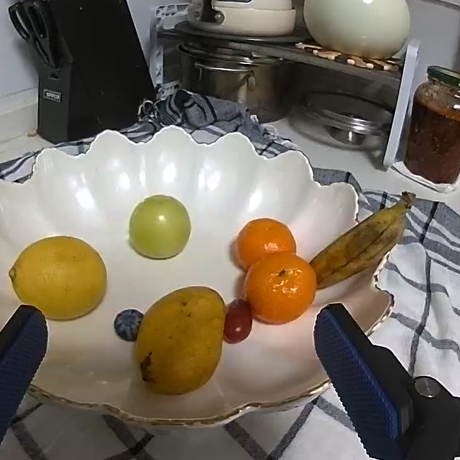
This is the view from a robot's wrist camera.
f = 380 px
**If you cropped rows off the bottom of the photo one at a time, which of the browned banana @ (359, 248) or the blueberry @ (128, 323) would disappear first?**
the blueberry

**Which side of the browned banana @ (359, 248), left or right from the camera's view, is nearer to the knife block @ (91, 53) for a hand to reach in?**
left

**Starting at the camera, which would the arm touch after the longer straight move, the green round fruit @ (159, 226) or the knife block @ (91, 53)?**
the knife block

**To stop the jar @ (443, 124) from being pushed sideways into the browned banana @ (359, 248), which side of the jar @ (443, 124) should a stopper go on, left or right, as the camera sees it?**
left

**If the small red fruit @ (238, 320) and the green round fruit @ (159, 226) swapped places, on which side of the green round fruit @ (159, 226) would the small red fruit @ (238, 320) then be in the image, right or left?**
left

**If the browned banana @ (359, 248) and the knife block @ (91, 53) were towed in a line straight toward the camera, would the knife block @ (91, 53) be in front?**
no

